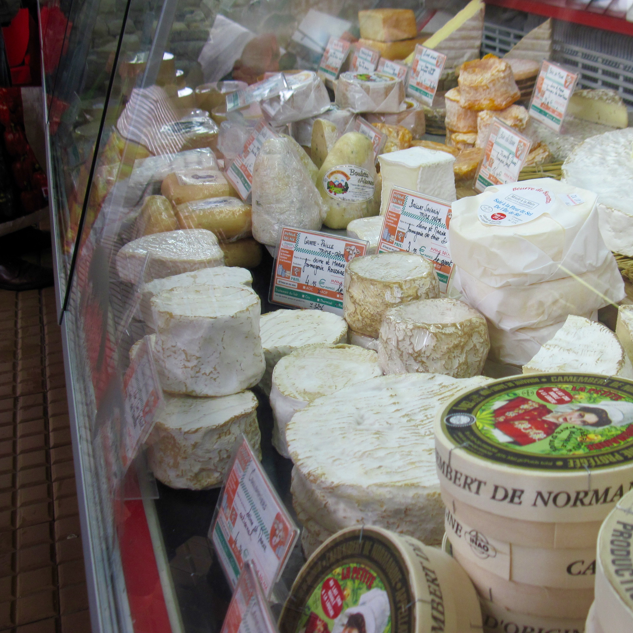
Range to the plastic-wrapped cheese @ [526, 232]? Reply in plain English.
Approximately 0.580 meters.
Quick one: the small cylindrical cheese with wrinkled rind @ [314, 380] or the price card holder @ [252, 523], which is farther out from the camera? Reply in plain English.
The small cylindrical cheese with wrinkled rind is further away.
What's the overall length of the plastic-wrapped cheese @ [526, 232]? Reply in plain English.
That's around 0.096 meters.
